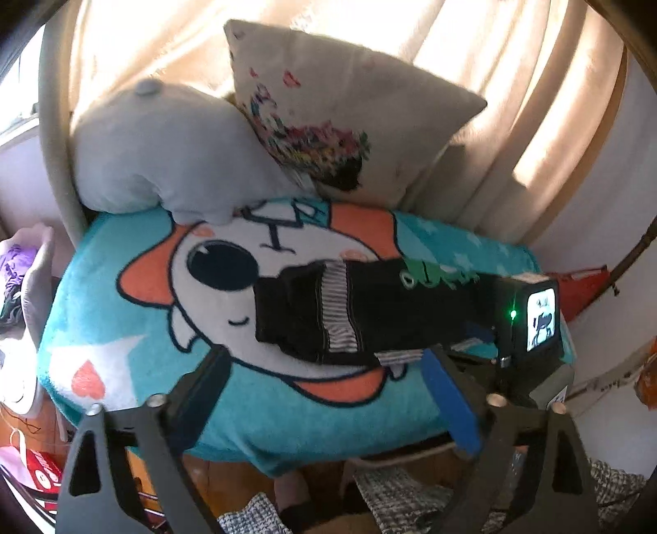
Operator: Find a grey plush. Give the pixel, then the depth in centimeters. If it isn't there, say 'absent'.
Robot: (164,151), 26.1 centimeters
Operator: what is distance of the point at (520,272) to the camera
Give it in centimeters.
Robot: About 53.4 centimeters
